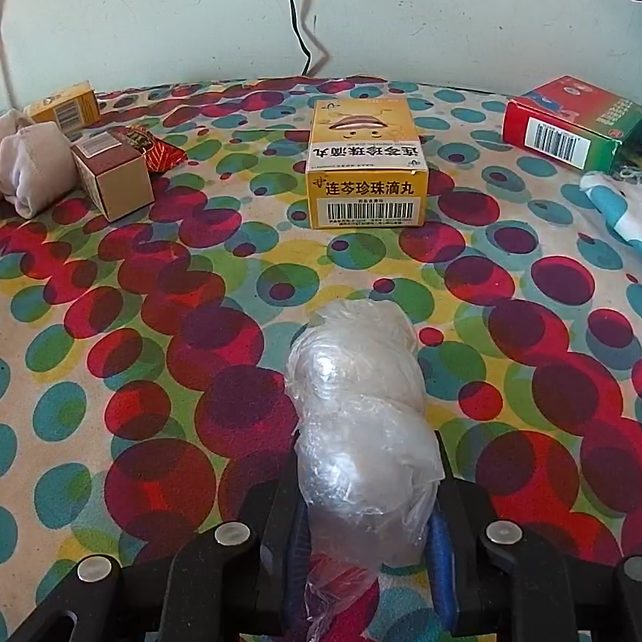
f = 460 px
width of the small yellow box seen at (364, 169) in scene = 50 mm
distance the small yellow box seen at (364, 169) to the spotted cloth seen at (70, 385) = 142 mm
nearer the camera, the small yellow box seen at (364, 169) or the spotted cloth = the spotted cloth
